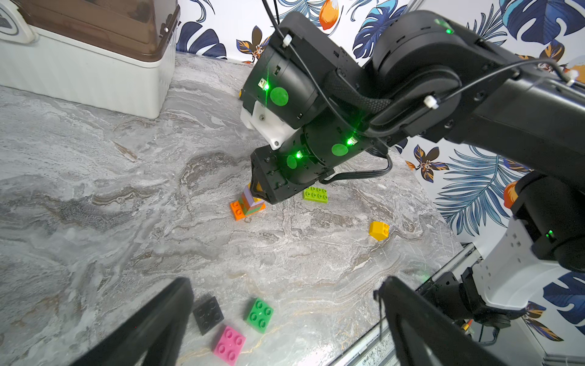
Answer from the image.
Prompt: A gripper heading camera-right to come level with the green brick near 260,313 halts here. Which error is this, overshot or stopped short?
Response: Overshot

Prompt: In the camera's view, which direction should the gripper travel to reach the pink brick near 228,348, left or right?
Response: Left

